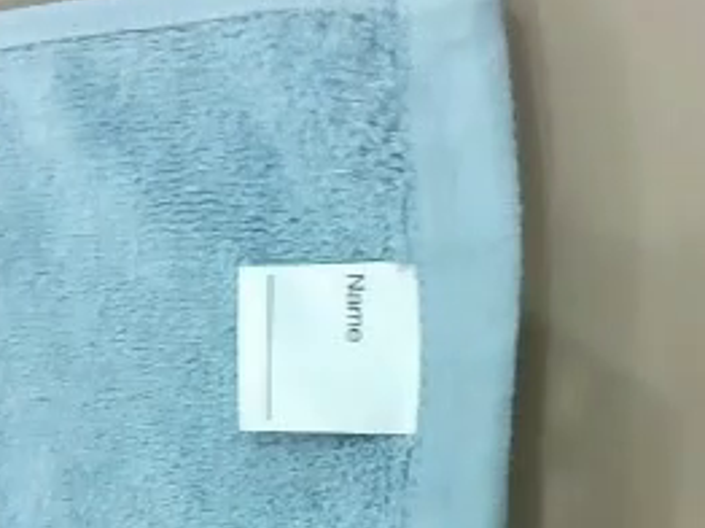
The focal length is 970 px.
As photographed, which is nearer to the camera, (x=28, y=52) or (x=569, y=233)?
(x=569, y=233)

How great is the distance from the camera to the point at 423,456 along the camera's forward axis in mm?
174

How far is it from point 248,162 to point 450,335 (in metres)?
0.05

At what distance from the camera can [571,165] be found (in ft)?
0.55

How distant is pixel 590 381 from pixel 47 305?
11.4 cm

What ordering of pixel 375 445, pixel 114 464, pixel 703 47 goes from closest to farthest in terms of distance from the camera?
pixel 703 47, pixel 375 445, pixel 114 464

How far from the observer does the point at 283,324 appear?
0.18 metres

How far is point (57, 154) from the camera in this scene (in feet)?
0.66

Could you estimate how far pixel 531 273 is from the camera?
17.2cm

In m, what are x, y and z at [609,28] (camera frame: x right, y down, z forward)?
(0.045, -0.042, 0.165)

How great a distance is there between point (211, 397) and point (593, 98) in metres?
0.09

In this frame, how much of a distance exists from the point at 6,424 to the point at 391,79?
0.378 feet

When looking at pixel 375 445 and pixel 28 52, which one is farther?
pixel 28 52

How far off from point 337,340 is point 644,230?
0.195 feet

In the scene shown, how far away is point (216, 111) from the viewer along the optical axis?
0.616 feet

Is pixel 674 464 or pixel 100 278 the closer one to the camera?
pixel 674 464

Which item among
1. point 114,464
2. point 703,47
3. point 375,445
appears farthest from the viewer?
point 114,464

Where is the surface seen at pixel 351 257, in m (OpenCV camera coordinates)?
(0.000, -0.001, 0.181)

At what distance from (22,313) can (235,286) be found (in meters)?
0.05

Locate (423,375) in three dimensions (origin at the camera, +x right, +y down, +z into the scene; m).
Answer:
(0.013, 0.020, 0.175)

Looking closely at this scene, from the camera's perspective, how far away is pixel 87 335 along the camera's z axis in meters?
0.20

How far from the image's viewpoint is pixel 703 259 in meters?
0.16

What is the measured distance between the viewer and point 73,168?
0.655ft
